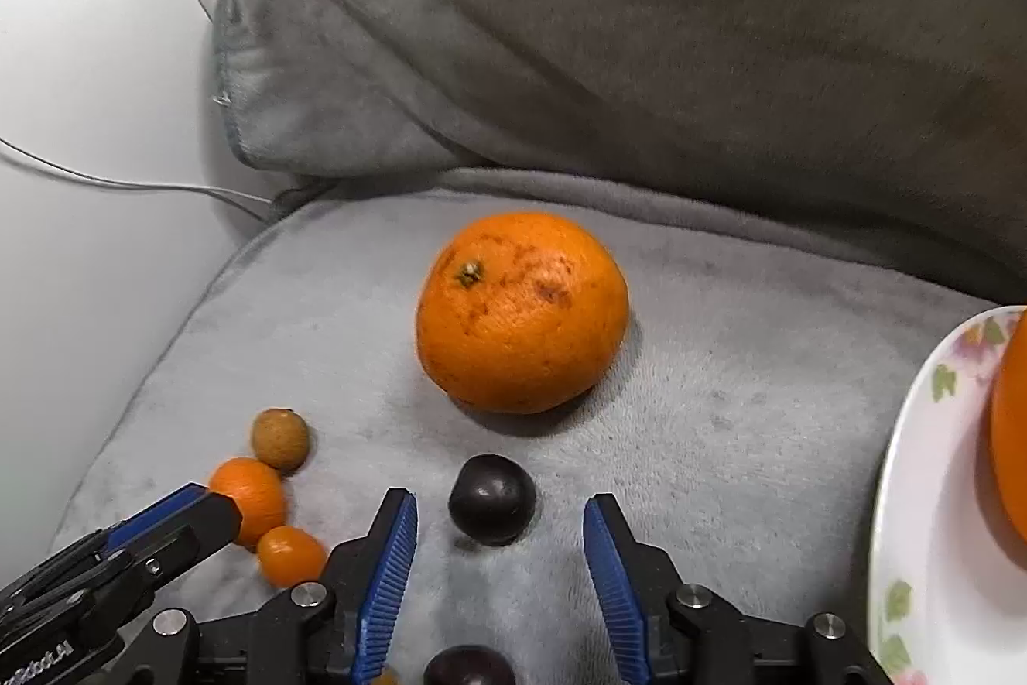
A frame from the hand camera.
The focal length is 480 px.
<question>If only a small patch of counter is free, is the large orange near [523, 309] the worse one to put there rather than the dark plum?</question>
<answer>yes</answer>
<question>Measuring in pixels up from the bottom edge of the photo, is the large orange near [523, 309] at a greater height than the dark plum?</question>
<answer>yes</answer>
<question>If this photo were turned upside down, which would then appear lower in it: the large orange near [523, 309] or the dark plum?</question>
<answer>the large orange</answer>
<question>Is it a mistake to think the large orange near [523, 309] is larger in real life than the dark plum?</question>
<answer>no</answer>
